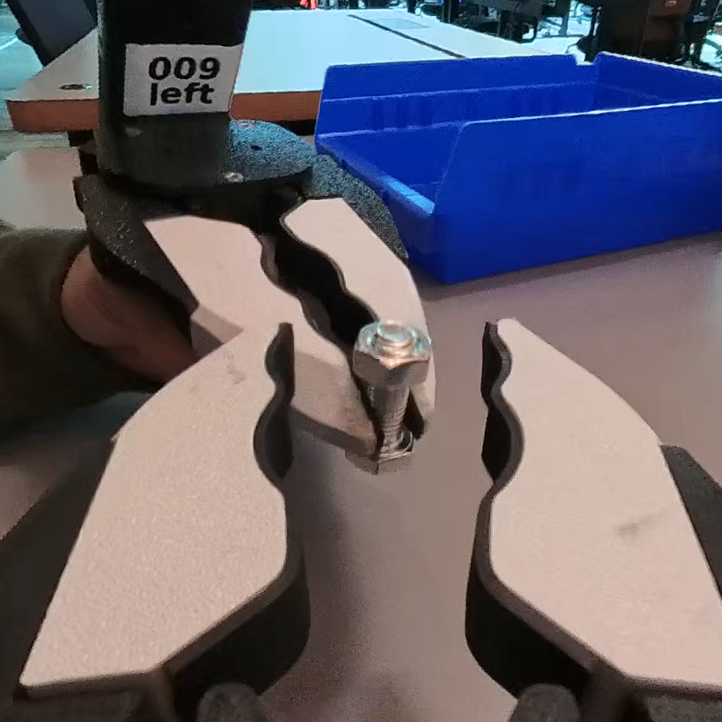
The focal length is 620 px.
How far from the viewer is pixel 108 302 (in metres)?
0.229

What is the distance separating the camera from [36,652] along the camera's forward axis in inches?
2.59

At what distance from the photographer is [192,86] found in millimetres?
217

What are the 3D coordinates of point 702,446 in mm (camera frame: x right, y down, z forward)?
(152, 38, 265)

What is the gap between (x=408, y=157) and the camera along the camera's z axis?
0.535m

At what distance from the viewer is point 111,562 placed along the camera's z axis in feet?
0.246

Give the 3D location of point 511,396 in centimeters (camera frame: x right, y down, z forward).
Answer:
(2.5, 0.6, 10.1)

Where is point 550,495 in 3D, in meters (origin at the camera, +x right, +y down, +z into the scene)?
(0.026, 0.018, 0.082)

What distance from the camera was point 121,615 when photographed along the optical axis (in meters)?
0.069

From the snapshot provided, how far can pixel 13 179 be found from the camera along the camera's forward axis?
0.577 meters

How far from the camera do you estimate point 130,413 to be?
292 millimetres

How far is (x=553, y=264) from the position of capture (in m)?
0.424
